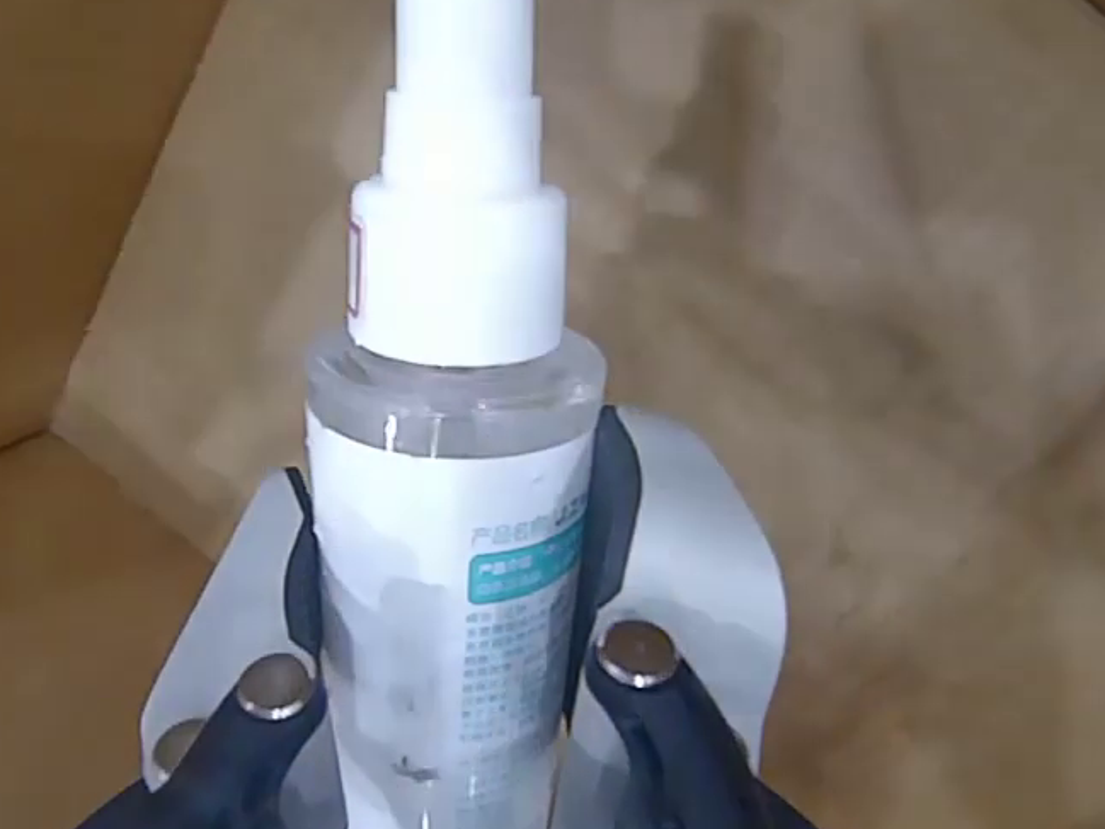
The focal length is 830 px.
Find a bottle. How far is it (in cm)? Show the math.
Position in the image: (457, 404)
Edges: (306, 409), (590, 444)
Size in pixels = sqrt((590 - 306)^2 + (444 - 409)^2) = 286 px
True size: about 3.5 cm
Distance = focal length * true size / size in pixels = 830 * 3.5 / 286 = 10.2 cm
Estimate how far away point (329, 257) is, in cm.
19.6
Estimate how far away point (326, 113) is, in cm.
18.4
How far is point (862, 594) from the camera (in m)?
0.19
